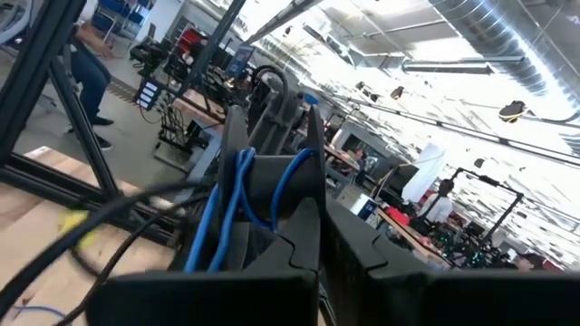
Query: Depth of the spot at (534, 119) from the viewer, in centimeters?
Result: From where the picture was taken, the spot at (534, 119) is about 358 cm away.
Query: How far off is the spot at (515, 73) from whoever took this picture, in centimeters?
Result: Relative to the camera, the spot at (515, 73) sits at a depth of 290 cm.
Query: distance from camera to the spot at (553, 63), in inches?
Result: The spot at (553, 63) lies at roughly 107 in from the camera.
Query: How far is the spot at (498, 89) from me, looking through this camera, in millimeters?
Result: The z-distance from the camera to the spot at (498, 89) is 3713 mm.
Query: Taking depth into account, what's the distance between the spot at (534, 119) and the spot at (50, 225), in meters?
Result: A straight line from the spot at (534, 119) to the spot at (50, 225) would be 4.67 m long.
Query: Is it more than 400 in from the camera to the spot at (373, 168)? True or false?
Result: false
